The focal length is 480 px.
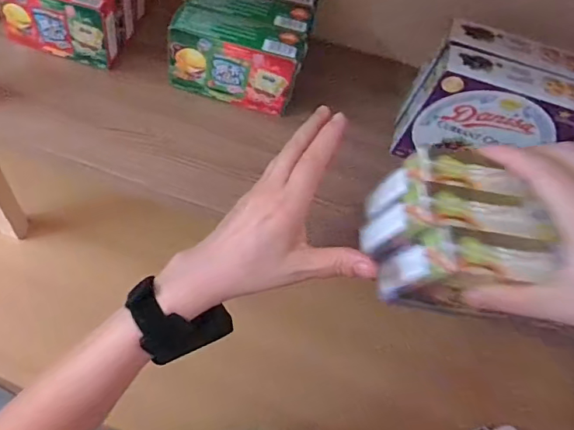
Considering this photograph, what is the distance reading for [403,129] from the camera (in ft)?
1.78

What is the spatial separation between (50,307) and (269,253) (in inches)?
20.95

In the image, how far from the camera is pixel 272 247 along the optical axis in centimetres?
34.1

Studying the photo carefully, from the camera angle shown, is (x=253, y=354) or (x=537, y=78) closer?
(x=537, y=78)

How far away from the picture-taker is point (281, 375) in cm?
77.8

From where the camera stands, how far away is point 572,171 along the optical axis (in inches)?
12.91

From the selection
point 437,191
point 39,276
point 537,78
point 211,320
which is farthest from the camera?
point 39,276

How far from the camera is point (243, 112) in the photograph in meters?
0.55

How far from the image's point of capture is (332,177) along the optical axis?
1.878 feet

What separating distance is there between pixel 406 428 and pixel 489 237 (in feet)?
1.78

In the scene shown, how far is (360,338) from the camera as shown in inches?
31.25

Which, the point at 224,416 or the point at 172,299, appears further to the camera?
the point at 224,416

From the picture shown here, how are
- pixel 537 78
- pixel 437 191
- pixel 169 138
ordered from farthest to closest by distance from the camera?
pixel 169 138
pixel 537 78
pixel 437 191

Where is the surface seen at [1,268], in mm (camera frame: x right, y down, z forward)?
(-465, 90, 711)

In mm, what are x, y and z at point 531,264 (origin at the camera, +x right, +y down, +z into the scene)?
(138, 27, 321)

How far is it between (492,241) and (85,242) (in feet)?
2.03

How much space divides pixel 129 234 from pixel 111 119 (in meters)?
0.30

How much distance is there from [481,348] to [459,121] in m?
0.46

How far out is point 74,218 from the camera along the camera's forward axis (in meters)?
0.74

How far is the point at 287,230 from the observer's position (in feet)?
1.13

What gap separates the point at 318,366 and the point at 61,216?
0.47 m

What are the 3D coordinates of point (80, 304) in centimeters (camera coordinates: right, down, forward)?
(-33.3, 14.5, 72.9)

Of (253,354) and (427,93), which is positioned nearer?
(427,93)
